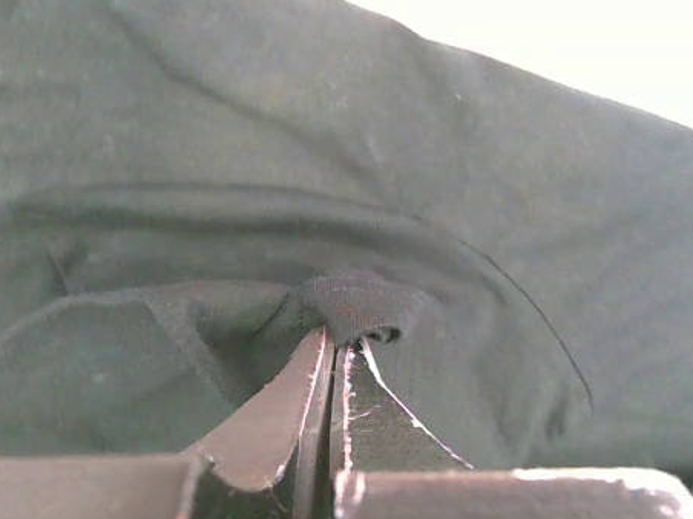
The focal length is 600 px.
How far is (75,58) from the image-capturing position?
0.574 feet

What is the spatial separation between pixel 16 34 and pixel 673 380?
255 millimetres

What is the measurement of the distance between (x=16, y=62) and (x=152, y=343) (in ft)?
0.30

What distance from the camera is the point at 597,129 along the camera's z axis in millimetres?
207

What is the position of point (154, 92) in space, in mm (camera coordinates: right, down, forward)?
(-58, -50, 180)

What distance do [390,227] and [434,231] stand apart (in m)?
0.02

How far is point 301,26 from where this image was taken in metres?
0.19

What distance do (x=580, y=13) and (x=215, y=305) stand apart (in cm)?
16.1

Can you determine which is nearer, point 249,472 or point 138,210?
point 249,472

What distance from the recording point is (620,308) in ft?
0.72

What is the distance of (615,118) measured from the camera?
0.21 m

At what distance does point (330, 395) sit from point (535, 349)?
0.13 meters

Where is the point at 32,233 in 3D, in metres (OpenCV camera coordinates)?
(-0.094, -0.008, 0.181)

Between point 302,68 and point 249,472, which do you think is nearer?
point 249,472

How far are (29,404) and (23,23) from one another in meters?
0.11

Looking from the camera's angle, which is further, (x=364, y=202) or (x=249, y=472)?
(x=364, y=202)

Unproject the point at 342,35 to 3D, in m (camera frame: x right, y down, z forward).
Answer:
(-0.001, -0.071, 0.188)

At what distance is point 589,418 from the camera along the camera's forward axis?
219 mm

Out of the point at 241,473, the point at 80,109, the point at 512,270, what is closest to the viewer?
the point at 241,473

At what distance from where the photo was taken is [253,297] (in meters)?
0.18

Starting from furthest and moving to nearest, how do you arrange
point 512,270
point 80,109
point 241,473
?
point 512,270 > point 80,109 > point 241,473

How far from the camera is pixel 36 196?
0.578 ft

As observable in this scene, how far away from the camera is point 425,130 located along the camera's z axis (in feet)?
0.64
